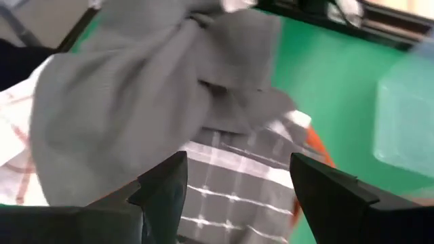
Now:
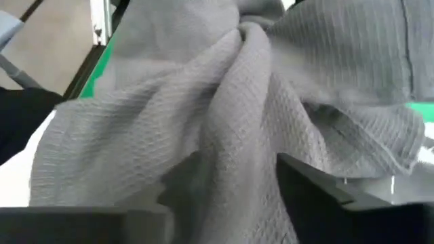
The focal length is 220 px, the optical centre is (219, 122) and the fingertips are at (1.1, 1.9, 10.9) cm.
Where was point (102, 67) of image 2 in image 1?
[90, 30]
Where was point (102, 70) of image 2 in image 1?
[88, 33]
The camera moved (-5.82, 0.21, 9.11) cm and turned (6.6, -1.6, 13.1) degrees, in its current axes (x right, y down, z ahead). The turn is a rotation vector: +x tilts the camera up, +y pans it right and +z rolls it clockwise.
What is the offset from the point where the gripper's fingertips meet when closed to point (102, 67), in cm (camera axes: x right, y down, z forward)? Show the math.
In image 1: (90, 30)
Lens distortion: too large to triangulate
Estimated depth ~ 29.7 cm
Right of the camera = (x - centre x) * depth / focal length = (102 - 219) * 29.7 / 220 = -15.8 cm
Down from the camera = (y - centre y) * depth / focal length = (67 - 122) * 29.7 / 220 = -7.4 cm
Offset = (right, down, depth) - fingertips = (-15.8, -7.4, 29.7) - (1.1, 1.9, 10.9) = (-16.9, -9.3, 18.8) cm
Would closing now pinch that exact spot? no
